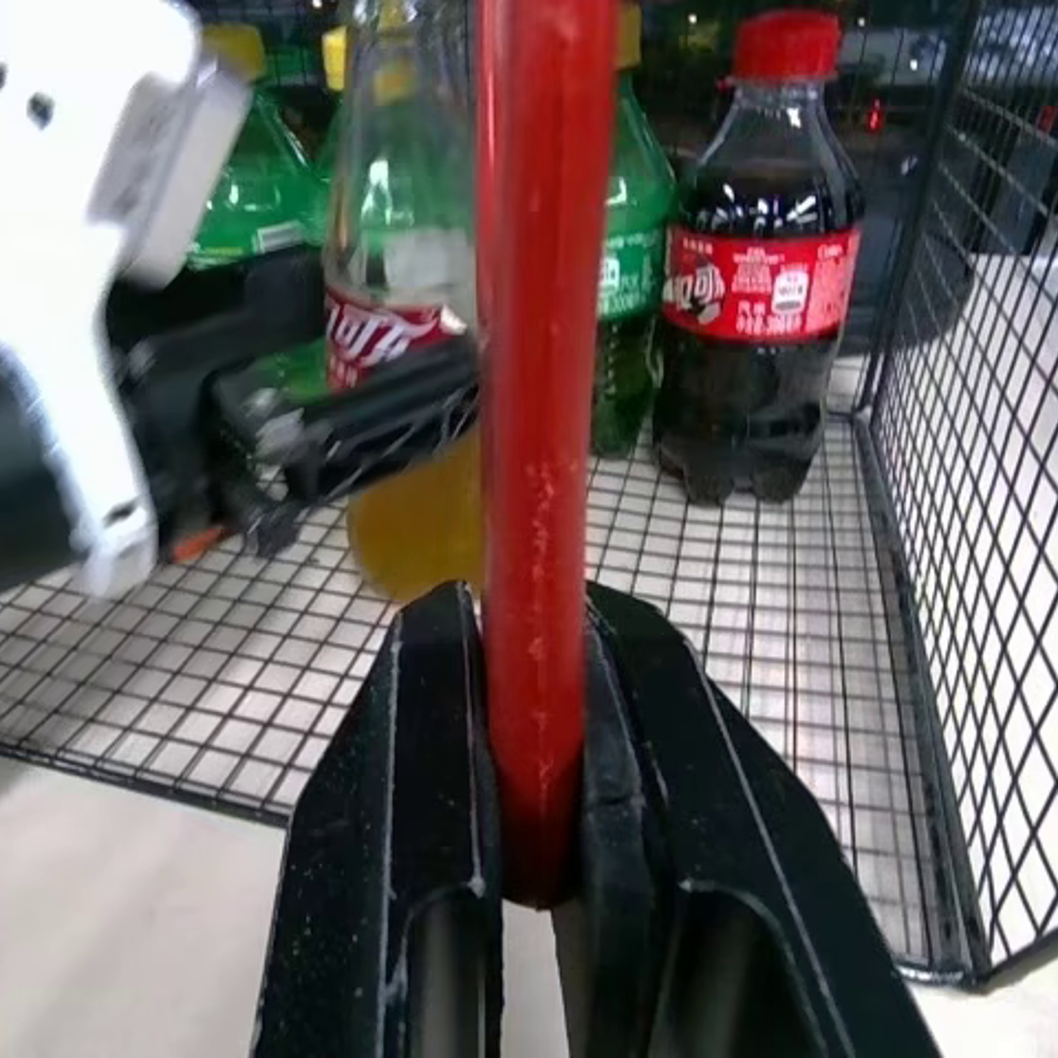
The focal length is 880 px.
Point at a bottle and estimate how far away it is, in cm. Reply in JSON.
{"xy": [763, 241], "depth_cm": 26.7}
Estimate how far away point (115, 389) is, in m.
0.163
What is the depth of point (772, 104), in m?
0.263
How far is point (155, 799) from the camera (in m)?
0.226
